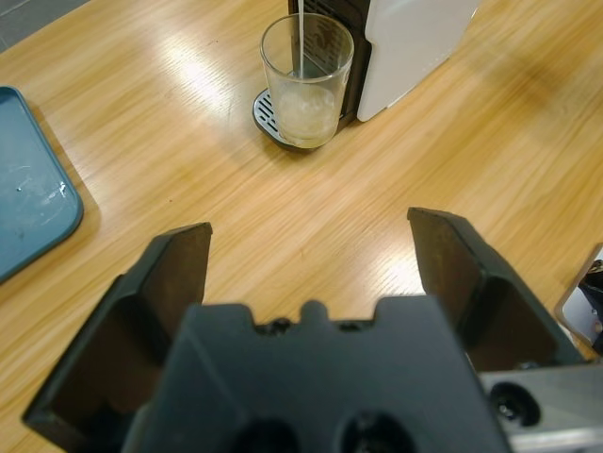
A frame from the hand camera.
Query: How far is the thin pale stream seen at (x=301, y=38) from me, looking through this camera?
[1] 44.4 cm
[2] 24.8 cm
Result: 2
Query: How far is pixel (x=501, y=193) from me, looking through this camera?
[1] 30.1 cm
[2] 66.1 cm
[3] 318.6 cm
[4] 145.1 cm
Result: 1
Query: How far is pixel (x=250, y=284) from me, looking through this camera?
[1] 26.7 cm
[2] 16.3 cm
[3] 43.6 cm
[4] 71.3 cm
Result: 1
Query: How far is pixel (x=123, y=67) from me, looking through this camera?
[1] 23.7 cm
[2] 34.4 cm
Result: 2
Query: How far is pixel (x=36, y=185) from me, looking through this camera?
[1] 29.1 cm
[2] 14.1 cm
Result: 1
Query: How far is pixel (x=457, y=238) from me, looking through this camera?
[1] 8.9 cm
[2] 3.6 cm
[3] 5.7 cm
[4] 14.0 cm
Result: 1
